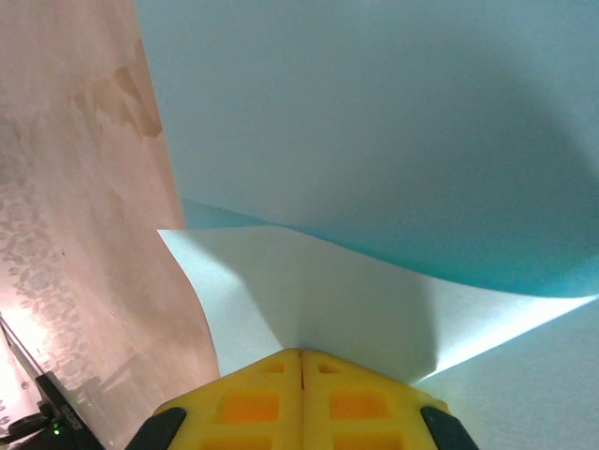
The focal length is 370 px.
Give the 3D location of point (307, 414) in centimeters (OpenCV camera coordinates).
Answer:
(0.1, 3.1, 6.1)

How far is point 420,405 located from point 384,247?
2.8cm

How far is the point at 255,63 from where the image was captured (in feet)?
0.243

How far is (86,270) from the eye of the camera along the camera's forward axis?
0.628 feet

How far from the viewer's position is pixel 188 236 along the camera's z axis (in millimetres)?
106

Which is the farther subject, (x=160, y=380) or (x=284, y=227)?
(x=160, y=380)

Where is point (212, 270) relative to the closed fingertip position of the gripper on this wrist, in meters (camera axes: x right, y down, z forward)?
(-0.025, -0.024, 0.011)

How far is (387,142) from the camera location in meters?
0.061

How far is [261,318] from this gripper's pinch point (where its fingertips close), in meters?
0.017

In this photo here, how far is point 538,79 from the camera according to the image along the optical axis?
45 mm

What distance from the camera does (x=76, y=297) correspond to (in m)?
0.223

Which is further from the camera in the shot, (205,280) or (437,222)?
(205,280)

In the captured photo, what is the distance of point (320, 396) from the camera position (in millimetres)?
68

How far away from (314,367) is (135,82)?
0.092m

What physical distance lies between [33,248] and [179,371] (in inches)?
7.16

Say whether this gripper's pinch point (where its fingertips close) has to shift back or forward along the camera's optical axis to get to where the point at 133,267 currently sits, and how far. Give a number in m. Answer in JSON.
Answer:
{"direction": "forward", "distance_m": 0.055}

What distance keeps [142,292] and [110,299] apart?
1.66 inches

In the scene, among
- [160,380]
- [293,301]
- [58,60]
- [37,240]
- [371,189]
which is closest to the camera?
[371,189]

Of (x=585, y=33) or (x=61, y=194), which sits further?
(x=61, y=194)

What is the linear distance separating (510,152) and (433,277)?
0.94 inches

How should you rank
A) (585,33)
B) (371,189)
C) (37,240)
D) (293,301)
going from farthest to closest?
(37,240), (293,301), (371,189), (585,33)

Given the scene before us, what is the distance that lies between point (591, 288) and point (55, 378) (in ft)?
1.542

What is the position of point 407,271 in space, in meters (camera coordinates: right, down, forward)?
(0.019, 0.008, 0.066)

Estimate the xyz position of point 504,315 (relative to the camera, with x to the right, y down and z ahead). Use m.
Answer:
(0.032, 0.013, 0.057)

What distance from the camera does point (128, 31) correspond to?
9.9 centimetres

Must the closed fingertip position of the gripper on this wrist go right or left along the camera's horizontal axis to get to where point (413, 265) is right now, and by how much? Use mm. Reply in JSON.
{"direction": "right", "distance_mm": 19}

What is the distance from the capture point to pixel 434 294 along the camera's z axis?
6.4 centimetres
